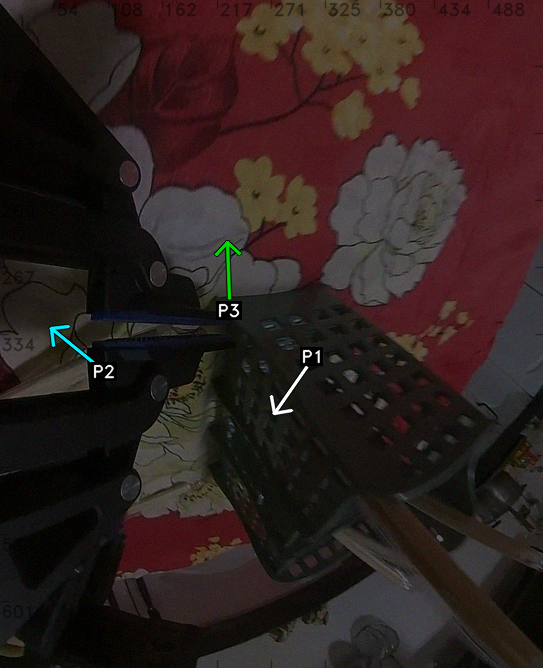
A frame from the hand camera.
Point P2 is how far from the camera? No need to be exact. 116 millimetres
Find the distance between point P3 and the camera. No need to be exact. 133 millimetres
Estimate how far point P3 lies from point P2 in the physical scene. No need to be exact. 88 millimetres
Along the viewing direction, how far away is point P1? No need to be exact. 134 millimetres
